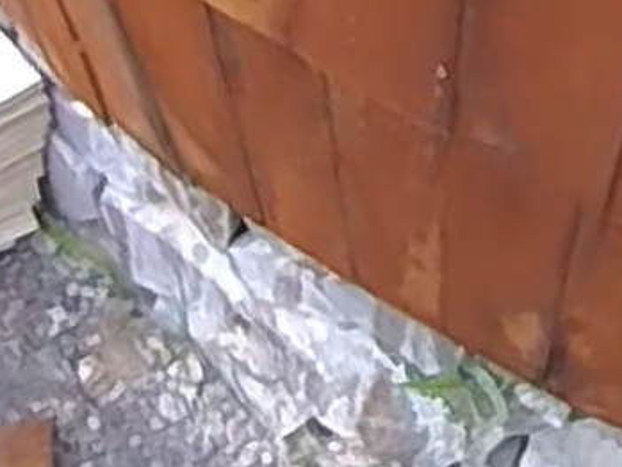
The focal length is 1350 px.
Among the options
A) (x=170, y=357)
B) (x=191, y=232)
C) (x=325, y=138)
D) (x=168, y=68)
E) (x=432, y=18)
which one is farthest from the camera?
(x=170, y=357)

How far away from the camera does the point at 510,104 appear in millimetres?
571

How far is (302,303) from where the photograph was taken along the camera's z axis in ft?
3.563

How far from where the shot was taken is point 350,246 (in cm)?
91.2

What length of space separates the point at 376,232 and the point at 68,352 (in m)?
0.520

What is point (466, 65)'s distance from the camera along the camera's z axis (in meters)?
0.571

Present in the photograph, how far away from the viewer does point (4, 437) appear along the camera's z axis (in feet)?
4.118

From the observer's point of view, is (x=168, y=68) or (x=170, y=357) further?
(x=170, y=357)

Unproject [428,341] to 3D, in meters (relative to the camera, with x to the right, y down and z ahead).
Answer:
(0.087, 0.080, 0.994)

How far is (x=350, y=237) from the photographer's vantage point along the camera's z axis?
89.7 cm

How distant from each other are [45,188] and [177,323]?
17.6 cm

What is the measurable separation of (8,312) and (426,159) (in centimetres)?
69.0

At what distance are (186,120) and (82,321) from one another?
1.313ft

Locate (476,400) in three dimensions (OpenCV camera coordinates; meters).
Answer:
(0.121, 0.121, 0.974)

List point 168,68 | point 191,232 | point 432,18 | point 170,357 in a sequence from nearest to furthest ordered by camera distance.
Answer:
point 432,18 → point 168,68 → point 191,232 → point 170,357

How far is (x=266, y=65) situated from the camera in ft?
2.540

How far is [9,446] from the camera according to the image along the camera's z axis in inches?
49.02

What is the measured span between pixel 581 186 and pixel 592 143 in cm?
3.5

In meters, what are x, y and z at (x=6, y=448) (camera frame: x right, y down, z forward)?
(-0.280, 0.198, 1.243)

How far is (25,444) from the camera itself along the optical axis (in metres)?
1.245

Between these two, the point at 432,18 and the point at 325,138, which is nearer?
the point at 432,18

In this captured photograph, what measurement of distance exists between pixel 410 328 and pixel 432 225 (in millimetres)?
196

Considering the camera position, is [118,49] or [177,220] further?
[177,220]
